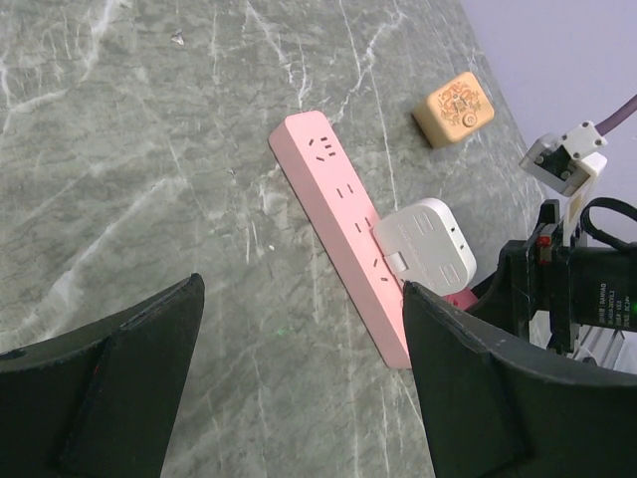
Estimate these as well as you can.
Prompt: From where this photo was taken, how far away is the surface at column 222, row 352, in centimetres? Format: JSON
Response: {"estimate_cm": 22}

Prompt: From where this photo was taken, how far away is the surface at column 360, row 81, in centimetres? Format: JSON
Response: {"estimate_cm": 40}

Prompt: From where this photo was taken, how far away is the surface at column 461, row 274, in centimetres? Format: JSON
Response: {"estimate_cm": 25}

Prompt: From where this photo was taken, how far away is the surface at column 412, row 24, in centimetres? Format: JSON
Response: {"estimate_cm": 53}

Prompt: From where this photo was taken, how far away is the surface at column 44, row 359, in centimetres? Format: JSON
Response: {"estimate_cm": 7}

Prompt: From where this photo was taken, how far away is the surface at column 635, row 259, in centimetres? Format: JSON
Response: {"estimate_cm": 25}

